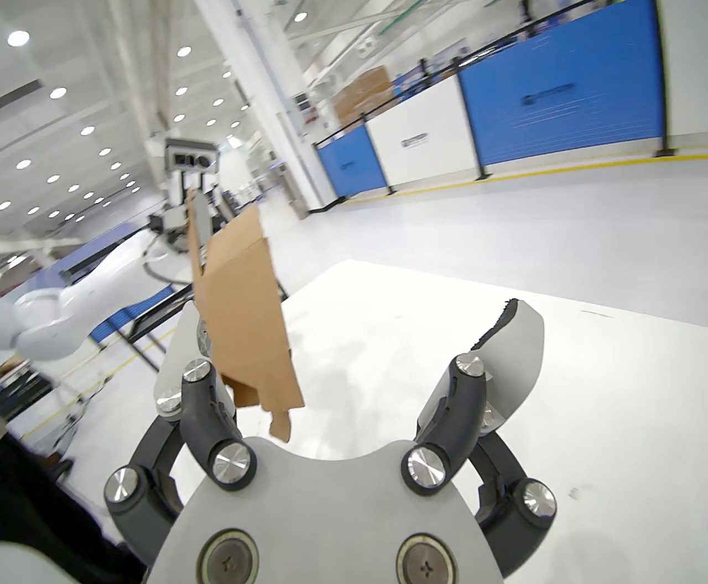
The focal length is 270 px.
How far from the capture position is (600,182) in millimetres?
1736

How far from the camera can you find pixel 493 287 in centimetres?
43.6

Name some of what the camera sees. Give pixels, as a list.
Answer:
- carton [243,310]

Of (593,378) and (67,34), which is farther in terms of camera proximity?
(67,34)

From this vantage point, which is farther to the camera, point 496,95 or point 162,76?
point 162,76

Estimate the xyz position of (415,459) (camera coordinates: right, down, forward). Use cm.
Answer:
(1.7, 3.9, 5.7)

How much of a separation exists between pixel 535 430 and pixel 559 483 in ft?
0.160

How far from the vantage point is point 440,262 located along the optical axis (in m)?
1.860

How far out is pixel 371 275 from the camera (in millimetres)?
679

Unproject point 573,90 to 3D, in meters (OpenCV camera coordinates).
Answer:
(1.798, -1.490, 1.830)

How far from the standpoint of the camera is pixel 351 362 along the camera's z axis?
0.450m

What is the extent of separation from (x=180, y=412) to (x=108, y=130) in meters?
6.825

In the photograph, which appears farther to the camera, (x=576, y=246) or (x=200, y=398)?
(x=576, y=246)

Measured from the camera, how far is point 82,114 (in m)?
3.904

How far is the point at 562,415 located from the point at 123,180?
7036mm

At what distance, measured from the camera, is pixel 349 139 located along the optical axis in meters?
3.762

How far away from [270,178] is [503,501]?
579.9 cm

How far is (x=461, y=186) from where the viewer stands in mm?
2924
